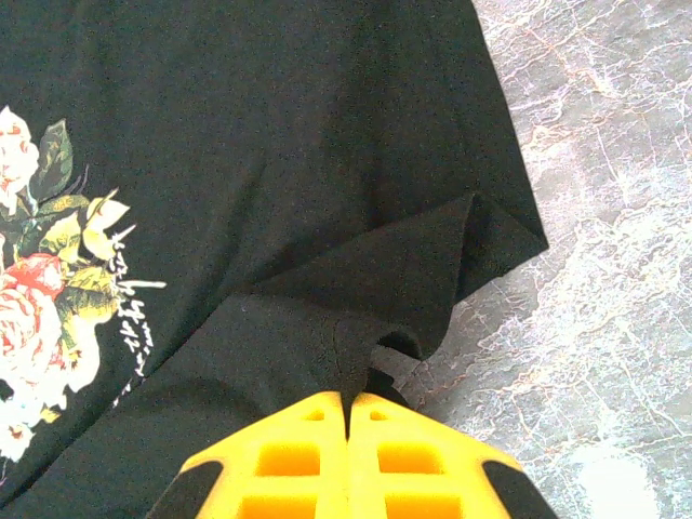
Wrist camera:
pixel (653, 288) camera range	0.163 metres
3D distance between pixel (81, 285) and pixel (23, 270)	0.046 metres
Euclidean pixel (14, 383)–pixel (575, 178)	0.322 metres
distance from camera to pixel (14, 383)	0.251 metres
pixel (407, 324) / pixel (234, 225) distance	0.100 metres
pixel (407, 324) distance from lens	0.169 metres
